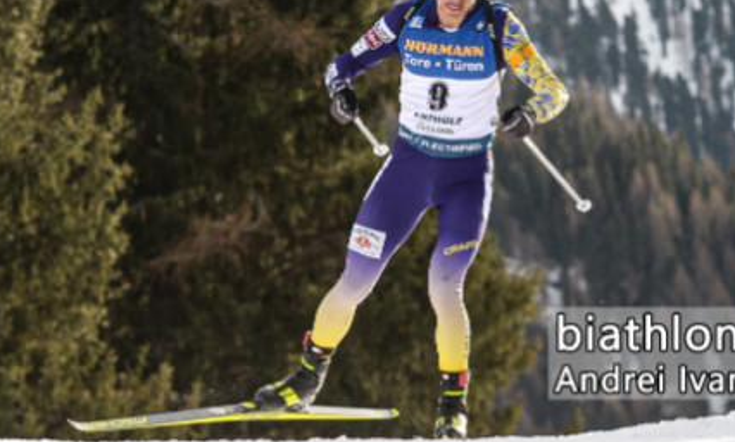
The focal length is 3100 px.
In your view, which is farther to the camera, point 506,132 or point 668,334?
point 668,334

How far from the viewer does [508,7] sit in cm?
1435

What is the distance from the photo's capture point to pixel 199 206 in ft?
129

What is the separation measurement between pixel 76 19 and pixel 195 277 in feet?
11.9

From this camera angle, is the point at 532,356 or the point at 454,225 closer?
the point at 454,225

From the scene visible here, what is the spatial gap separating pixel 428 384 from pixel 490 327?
1099mm

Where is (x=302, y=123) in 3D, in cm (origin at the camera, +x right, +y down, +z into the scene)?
(-85, -128, 4057)

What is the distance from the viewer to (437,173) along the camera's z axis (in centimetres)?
1451

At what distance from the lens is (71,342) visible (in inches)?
1252

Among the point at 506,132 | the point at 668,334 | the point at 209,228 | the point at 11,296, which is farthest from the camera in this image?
the point at 668,334

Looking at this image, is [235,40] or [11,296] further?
[235,40]

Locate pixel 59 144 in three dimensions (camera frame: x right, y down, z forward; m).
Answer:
(-3.20, -0.80, 32.24)

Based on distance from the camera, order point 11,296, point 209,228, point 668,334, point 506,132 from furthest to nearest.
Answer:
point 668,334, point 209,228, point 11,296, point 506,132

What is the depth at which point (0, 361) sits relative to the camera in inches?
1250

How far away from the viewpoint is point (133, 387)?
33839 millimetres

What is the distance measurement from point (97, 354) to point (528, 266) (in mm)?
11203

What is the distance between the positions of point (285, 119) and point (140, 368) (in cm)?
656

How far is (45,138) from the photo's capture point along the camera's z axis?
3233 centimetres

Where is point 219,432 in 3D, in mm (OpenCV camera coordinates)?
(-1798, 2576, 37774)

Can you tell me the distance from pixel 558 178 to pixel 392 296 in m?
24.0

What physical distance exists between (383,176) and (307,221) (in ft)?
85.9

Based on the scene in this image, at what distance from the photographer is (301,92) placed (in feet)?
133

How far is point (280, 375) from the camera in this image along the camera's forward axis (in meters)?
37.1
